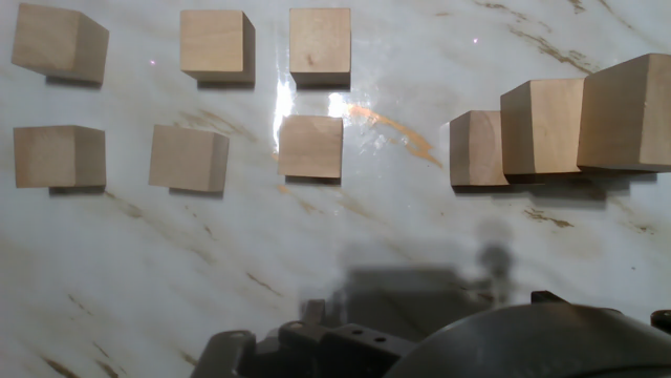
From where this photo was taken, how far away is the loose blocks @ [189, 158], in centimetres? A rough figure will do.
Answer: Approximately 38 cm
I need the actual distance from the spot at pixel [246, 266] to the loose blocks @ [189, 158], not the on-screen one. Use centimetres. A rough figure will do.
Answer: Approximately 11 cm
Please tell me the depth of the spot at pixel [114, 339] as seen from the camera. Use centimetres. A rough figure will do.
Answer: Approximately 43 cm
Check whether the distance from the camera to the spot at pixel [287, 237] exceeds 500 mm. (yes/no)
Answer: No
